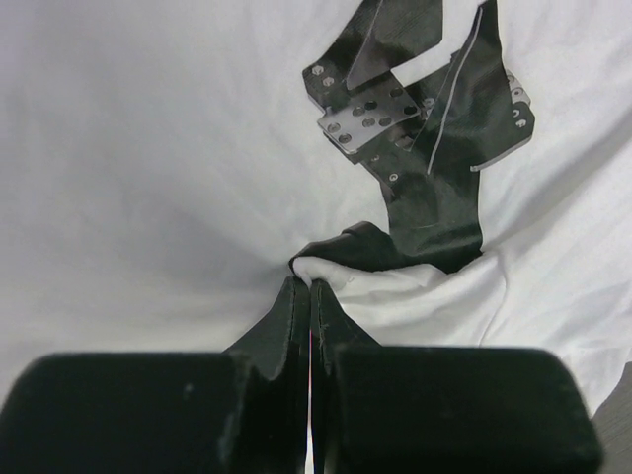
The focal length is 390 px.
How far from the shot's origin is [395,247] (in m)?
0.15

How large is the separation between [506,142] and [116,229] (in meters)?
0.14

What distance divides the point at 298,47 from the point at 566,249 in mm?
126

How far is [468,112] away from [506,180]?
32mm

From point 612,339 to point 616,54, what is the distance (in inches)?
4.83

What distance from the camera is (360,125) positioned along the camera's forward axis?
0.13m

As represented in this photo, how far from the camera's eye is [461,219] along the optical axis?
5.86 inches

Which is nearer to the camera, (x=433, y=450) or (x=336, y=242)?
(x=433, y=450)

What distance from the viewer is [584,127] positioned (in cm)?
13.7

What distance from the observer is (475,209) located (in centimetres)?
14.8

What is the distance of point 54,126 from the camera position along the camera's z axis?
11.9cm

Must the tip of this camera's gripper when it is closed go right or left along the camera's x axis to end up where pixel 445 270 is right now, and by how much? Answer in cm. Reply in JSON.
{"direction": "right", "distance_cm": 5.6}

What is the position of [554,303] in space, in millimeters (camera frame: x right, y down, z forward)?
(102, 28, 165)

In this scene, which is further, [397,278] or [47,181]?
[397,278]

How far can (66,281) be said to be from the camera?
14.4 centimetres

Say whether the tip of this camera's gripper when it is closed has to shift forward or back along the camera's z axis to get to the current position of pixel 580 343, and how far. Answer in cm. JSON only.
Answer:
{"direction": "forward", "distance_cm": 2.7}

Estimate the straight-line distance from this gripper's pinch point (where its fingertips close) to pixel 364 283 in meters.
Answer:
0.02

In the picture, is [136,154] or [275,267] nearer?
[136,154]

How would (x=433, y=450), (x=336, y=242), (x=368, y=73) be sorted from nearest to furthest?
(x=433, y=450) < (x=368, y=73) < (x=336, y=242)

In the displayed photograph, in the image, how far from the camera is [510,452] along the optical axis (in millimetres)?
29

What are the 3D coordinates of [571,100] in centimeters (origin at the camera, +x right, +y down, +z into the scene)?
(8.8, -4.8, 13.2)

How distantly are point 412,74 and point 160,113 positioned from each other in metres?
0.08

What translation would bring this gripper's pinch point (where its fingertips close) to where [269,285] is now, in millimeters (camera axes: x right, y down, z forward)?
(-16, 0, 5)

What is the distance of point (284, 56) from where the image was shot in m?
0.12

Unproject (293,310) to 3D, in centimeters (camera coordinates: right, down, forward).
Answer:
(-0.6, 1.9, 10.5)

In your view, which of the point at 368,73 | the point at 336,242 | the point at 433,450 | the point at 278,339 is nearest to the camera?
the point at 433,450
